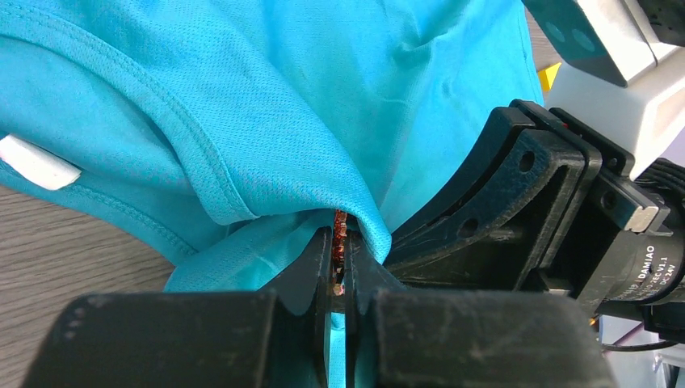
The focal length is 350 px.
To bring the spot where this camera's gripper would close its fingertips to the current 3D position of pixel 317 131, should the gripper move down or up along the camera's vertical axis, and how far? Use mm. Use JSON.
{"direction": "up", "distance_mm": 45}

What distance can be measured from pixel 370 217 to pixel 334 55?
6.00 inches

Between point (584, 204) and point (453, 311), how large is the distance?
11.8 centimetres

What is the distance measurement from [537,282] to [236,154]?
12.6 centimetres

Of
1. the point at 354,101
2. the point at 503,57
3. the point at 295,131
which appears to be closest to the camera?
the point at 295,131

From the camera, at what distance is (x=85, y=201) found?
5.98 inches

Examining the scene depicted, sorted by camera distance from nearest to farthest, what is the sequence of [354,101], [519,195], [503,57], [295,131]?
1. [519,195]
2. [295,131]
3. [354,101]
4. [503,57]

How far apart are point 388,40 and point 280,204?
0.197 metres

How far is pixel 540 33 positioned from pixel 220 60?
0.457m

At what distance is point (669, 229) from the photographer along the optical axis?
129 mm

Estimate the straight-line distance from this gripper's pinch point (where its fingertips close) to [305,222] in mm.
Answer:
15

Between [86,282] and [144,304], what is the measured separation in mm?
161

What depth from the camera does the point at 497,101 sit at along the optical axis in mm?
355

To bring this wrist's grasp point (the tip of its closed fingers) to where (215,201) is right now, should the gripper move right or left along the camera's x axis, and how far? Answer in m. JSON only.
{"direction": "left", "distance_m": 0.047}

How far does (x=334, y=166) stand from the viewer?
14.0 centimetres

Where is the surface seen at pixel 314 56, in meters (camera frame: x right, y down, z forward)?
(-0.019, -0.095, 0.237)

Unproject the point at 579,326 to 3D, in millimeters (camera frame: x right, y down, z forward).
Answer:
(22, 12, 32)

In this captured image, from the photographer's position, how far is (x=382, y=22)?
272 mm

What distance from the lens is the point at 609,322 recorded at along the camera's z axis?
0.538 m

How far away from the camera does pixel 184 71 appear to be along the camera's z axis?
143mm

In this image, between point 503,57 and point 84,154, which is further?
point 503,57

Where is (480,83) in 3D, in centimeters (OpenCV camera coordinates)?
(13.6, -11.0, 34.4)

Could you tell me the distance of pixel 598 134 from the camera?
126mm

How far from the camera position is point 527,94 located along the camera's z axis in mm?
396

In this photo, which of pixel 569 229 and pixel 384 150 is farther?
pixel 384 150

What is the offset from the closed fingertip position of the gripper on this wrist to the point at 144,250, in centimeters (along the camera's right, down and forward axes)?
(-9.5, 0.9, 2.3)

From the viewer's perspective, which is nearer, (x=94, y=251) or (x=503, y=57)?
(x=94, y=251)
